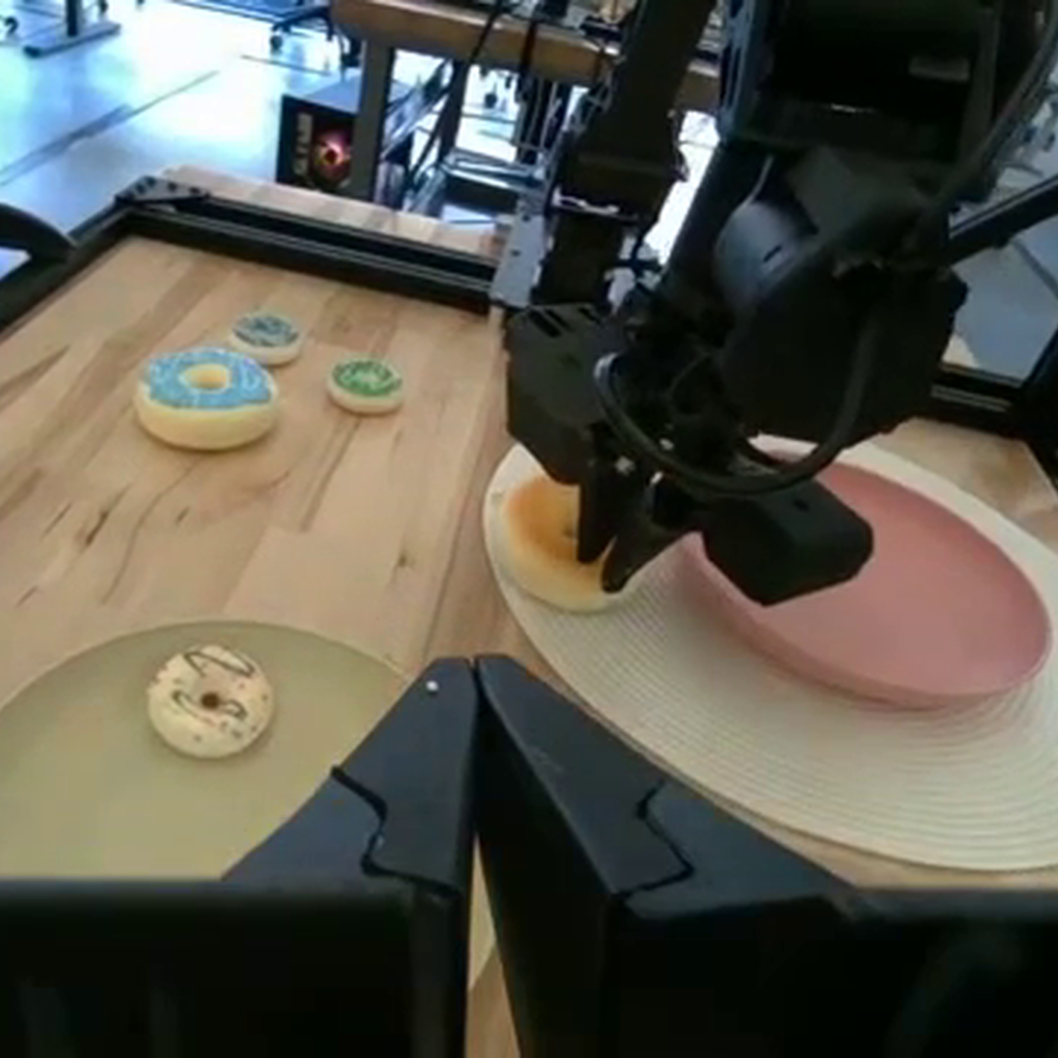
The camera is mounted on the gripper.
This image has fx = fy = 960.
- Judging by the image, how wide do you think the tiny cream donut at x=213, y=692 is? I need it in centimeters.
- About 4.6 cm.
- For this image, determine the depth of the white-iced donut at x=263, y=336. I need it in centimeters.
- About 64.6 cm.
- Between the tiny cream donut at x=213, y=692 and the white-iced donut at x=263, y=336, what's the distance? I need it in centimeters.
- About 33.2 cm.
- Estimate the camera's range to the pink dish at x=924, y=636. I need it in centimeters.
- About 49.1 cm.
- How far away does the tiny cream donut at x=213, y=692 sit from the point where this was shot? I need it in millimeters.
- About 380 mm.
